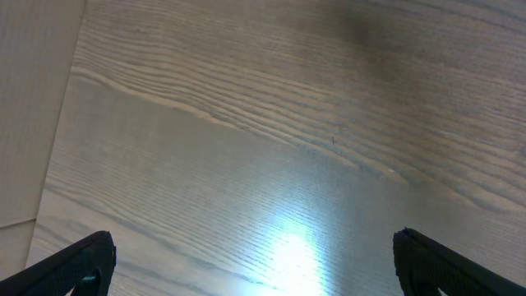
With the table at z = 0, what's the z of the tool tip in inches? 9.8
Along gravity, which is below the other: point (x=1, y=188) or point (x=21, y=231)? point (x=21, y=231)
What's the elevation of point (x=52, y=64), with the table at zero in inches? 1.0
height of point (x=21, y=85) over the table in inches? 2.3
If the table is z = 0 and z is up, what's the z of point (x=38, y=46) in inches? 1.9
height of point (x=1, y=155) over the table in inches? 2.5
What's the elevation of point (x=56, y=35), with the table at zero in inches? 1.1
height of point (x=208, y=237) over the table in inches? 0.0
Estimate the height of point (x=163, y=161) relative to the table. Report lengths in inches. 0.0
